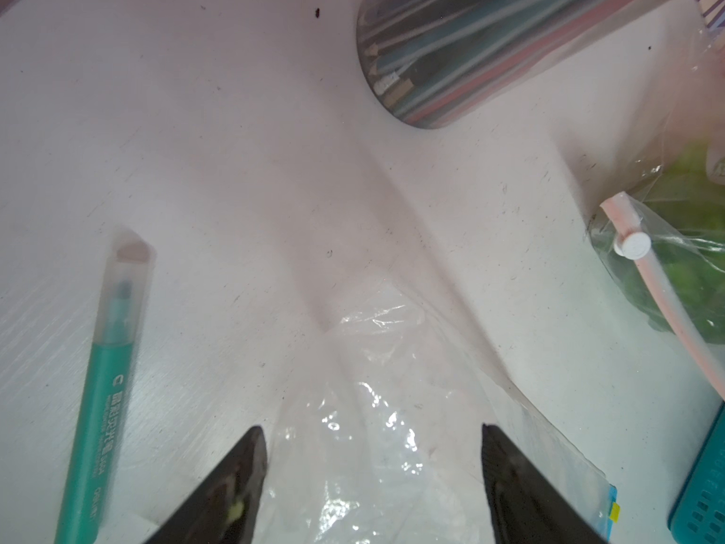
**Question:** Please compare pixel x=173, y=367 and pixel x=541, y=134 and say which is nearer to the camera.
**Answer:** Of the two, pixel x=173, y=367 and pixel x=541, y=134, the one nearest the camera is pixel x=173, y=367.

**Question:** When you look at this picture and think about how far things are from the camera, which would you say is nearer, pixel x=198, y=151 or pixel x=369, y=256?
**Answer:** Out of pixel x=198, y=151 and pixel x=369, y=256, closest to the camera is pixel x=198, y=151.

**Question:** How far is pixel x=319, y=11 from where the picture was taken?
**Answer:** The camera is separated from pixel x=319, y=11 by 16.5 centimetres.

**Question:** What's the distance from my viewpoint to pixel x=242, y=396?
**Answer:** Pixel x=242, y=396 is at a depth of 17.5 centimetres.

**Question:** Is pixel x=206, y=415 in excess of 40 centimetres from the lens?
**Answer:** No

